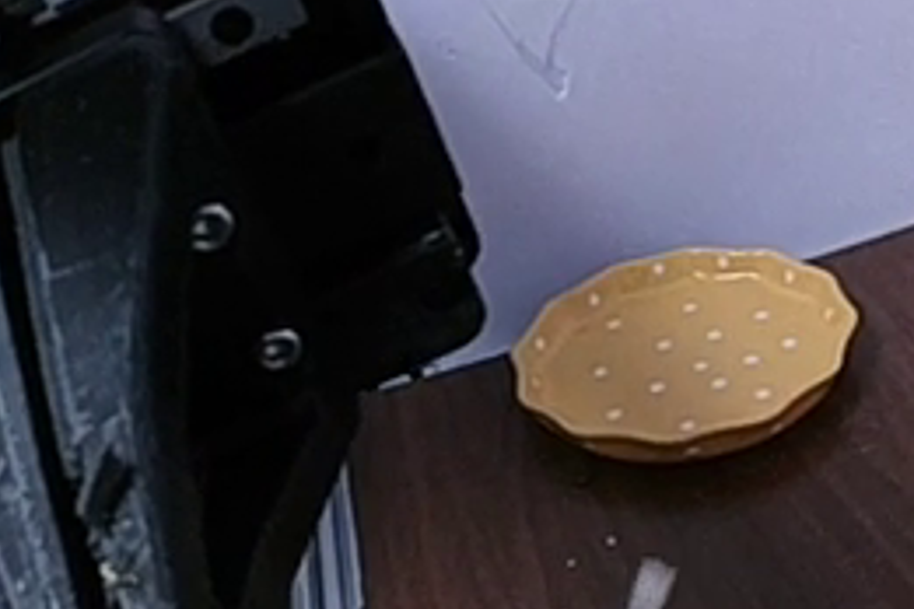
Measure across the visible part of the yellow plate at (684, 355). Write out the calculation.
Real size: about 18.8 cm
Edges: (520, 378), (853, 330)
Size in the image = sqrt((853 - 520)^2 + (378 - 330)^2) = 336 px
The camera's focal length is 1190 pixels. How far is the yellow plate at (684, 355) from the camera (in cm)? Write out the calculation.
Depth = focal length * real size / size in the image = 1190 * 18.8 / 336 = 66.6 cm
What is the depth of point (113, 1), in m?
0.159
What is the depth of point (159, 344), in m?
0.117
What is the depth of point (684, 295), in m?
0.707
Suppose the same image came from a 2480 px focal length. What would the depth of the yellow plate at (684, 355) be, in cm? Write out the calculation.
Depth = focal length * real size / size in the image = 2480 * 18.8 / 336 = 138.8 cm
